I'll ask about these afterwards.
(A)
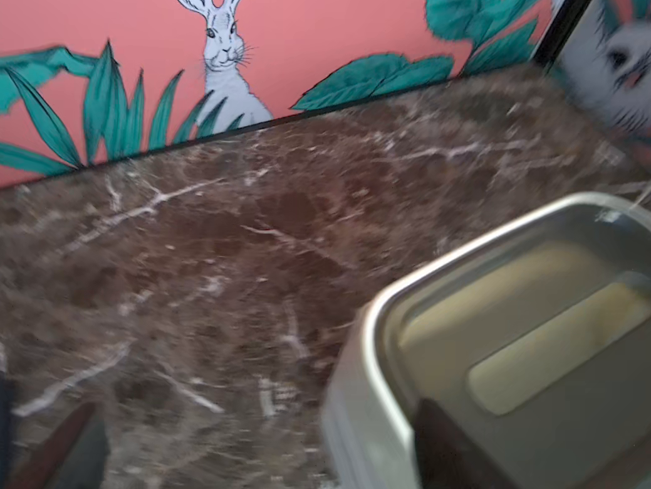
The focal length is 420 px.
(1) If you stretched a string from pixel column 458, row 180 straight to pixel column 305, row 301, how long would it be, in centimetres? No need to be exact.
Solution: About 30 cm.
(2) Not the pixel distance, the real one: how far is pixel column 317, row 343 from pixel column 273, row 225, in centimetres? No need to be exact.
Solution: About 16 cm.
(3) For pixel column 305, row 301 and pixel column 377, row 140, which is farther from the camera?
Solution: Pixel column 377, row 140.
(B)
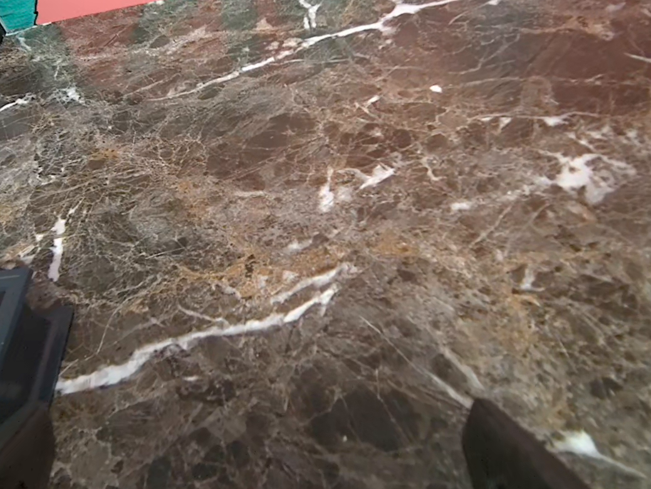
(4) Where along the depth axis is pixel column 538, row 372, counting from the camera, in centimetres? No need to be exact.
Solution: About 17 cm.
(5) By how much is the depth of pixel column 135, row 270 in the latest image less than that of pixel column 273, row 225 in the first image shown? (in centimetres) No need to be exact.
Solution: 39 cm.
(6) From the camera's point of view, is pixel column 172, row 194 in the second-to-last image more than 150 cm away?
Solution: No.
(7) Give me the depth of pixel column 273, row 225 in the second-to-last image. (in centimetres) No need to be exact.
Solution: About 59 cm.
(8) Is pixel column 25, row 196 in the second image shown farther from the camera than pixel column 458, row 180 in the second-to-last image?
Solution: No.
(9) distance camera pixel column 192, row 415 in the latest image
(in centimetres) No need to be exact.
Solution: About 17 cm.
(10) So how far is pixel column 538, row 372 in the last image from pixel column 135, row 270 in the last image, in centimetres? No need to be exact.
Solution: About 17 cm.
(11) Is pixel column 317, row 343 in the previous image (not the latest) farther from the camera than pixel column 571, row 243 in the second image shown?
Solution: Yes.
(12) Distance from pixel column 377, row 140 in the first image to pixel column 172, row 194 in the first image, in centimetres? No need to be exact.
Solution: About 34 cm.
